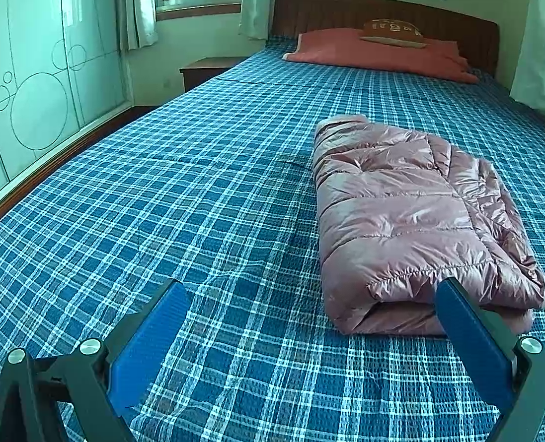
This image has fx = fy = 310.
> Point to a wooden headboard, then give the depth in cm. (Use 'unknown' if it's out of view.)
[412, 16], 145.7 cm
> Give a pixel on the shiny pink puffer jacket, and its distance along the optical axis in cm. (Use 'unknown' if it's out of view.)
[412, 219], 30.0 cm
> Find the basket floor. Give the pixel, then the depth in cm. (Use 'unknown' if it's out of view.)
unknown
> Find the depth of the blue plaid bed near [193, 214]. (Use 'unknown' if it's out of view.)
About 44.1 cm.
